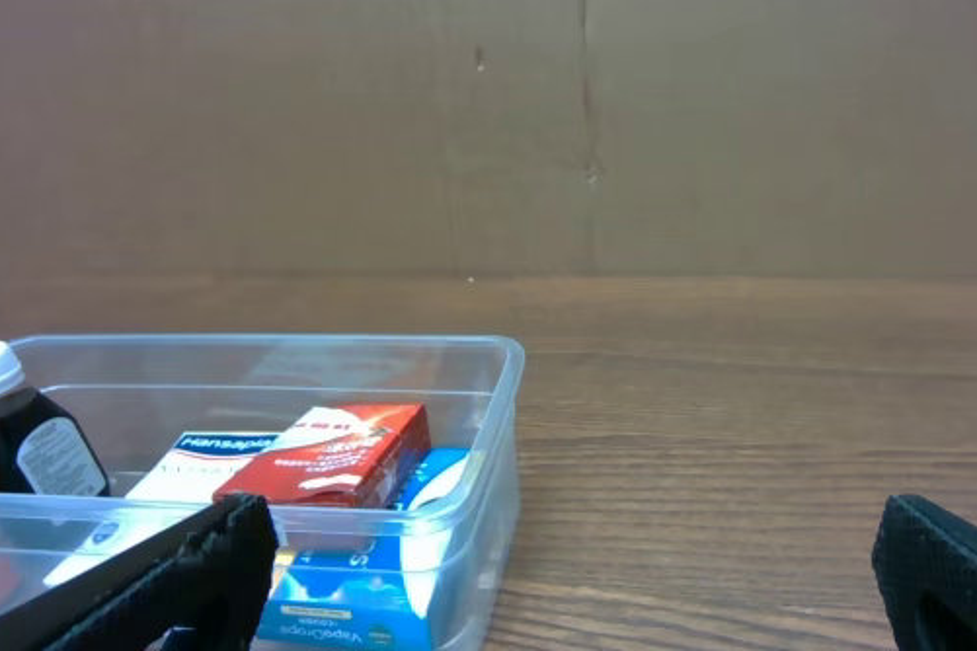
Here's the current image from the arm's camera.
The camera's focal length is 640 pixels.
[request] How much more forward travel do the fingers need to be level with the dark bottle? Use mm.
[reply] approximately 194mm
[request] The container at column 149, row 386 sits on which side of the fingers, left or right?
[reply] left
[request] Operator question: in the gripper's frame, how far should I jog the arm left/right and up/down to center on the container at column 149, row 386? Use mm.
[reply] left: 254mm, down: 136mm
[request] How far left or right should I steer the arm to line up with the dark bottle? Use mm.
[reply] left: 285mm
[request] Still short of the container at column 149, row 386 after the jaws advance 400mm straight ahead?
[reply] no
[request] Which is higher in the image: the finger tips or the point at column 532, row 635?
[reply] the finger tips
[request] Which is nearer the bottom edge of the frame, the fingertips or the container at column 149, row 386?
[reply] the fingertips
